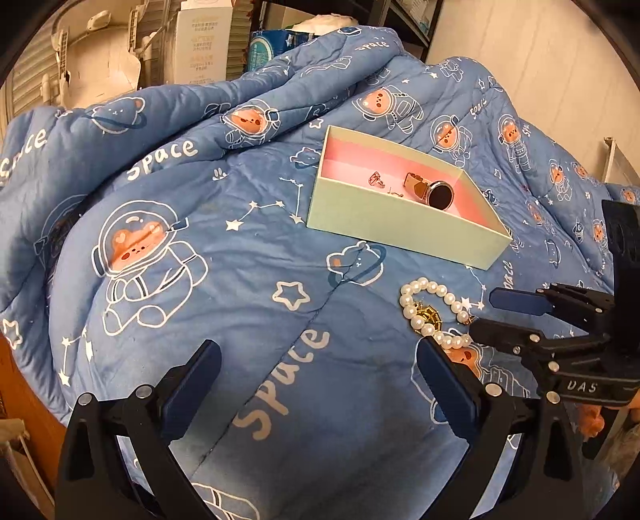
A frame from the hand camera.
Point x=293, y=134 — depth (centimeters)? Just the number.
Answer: 30.6
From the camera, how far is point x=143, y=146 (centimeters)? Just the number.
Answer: 16.5
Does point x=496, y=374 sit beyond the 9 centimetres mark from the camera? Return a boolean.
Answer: true
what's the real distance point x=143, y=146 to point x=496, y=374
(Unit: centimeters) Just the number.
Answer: 36.0
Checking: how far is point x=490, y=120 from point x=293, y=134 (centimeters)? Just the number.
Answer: 40.4
